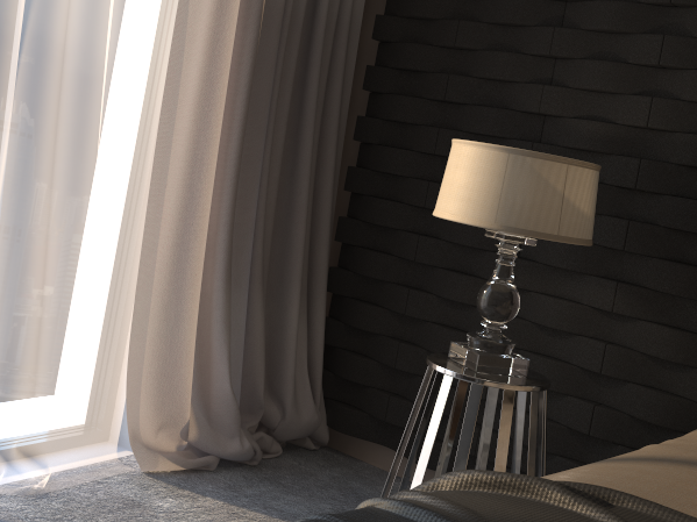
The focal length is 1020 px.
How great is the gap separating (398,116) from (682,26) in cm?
111

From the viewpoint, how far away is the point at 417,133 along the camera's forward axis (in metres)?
3.78

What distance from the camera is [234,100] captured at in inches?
134

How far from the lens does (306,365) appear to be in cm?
384

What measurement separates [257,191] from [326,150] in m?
0.44

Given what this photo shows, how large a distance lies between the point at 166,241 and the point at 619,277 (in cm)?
147

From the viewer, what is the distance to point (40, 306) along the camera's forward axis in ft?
9.80

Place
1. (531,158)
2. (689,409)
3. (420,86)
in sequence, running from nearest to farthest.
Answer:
1. (531,158)
2. (689,409)
3. (420,86)

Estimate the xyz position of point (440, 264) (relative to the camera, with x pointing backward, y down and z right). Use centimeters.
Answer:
(-369, 1, 33)

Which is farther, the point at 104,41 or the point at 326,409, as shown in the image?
the point at 326,409

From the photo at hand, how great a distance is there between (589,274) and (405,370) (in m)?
0.80

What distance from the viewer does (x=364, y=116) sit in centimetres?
393

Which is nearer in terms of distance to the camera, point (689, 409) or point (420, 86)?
point (689, 409)

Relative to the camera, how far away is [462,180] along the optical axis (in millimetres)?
2796

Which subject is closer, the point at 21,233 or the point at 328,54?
the point at 21,233

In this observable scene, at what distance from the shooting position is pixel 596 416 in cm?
326

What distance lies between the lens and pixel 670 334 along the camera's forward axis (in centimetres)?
310

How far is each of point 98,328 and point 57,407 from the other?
0.87 ft

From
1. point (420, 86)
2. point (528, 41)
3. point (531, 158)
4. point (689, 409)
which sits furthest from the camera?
point (420, 86)

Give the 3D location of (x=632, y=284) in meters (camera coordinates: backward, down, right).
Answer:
(-3.24, 0.07, 0.90)

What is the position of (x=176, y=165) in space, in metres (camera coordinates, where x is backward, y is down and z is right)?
(-3.33, -0.31, -0.56)

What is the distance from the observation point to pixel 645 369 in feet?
10.4

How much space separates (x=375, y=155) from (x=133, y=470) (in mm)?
1424
